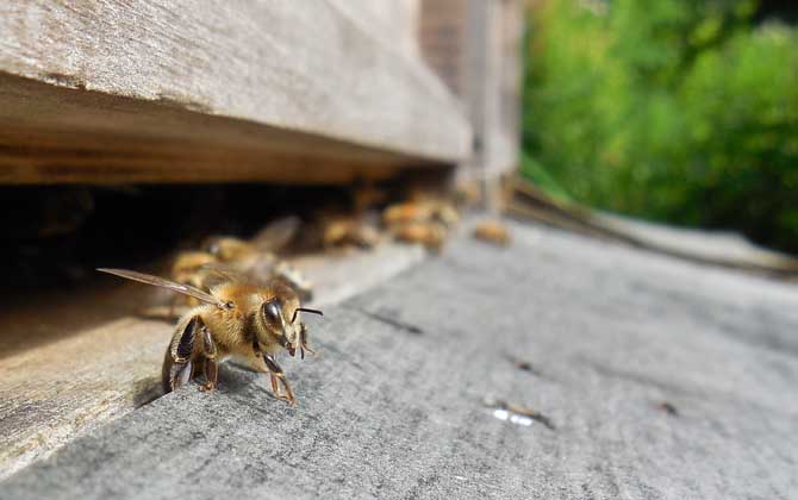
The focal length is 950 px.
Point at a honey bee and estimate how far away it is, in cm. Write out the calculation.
Pixel: (231, 329)
Edges: (98, 269), (305, 336)
Span in the image = sqrt((305 - 98)^2 + (336 - 269)^2) = 218 px
Actual span ≈ 1.4 cm
Distance = focal length * actual span / span in the image = 950 * 1.4 / 218 = 6.1 cm
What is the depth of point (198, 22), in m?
0.054
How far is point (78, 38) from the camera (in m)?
0.045
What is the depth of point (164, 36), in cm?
5.1
